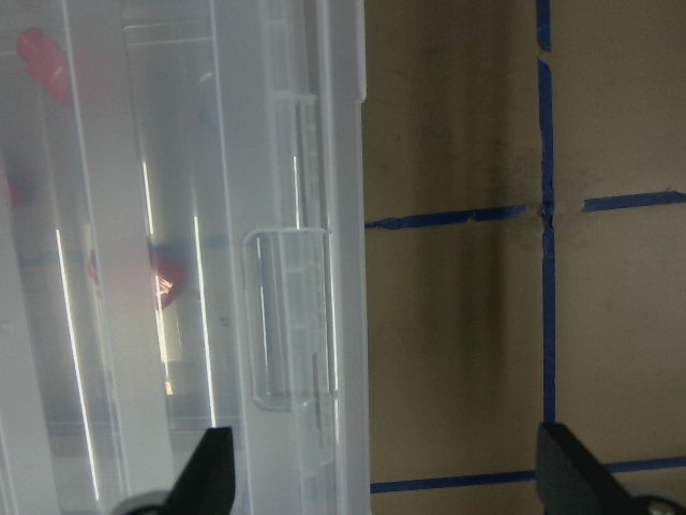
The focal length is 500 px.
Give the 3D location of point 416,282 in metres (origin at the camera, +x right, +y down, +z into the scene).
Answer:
(0.055, 0.023, 0.408)

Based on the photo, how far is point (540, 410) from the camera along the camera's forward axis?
1.413 ft

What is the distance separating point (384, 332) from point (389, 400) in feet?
0.205

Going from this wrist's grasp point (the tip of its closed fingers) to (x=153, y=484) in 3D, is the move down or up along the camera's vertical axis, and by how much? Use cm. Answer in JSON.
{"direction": "down", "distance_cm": 6.1}

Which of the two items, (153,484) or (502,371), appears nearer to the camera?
(153,484)

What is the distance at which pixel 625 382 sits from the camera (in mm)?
425

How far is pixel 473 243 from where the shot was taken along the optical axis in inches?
15.78

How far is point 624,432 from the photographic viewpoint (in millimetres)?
435

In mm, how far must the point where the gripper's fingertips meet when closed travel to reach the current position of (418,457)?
310

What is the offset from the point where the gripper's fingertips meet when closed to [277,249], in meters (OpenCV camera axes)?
(-0.044, -0.062, 0.070)

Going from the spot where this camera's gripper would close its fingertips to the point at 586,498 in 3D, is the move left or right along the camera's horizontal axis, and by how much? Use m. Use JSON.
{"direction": "right", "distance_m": 0.044}

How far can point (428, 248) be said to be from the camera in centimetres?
40.2

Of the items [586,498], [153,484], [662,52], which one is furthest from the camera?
[662,52]

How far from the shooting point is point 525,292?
0.409 meters

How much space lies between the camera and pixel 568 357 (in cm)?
42.1

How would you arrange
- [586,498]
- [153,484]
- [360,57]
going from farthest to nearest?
[153,484] > [360,57] > [586,498]

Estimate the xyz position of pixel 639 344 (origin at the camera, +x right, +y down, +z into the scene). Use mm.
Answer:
(245, 77, 418)

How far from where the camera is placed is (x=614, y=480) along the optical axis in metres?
0.113

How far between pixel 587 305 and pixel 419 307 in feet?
0.458

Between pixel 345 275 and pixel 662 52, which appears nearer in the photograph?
pixel 345 275

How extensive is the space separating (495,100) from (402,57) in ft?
0.256

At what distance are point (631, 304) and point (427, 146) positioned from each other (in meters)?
0.216

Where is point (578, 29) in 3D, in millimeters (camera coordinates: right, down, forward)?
(170, -167, 367)

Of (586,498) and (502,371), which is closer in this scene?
(586,498)

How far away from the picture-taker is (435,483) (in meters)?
0.446

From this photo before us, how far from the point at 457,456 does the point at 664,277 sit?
9.11 inches

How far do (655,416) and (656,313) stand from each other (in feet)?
0.313
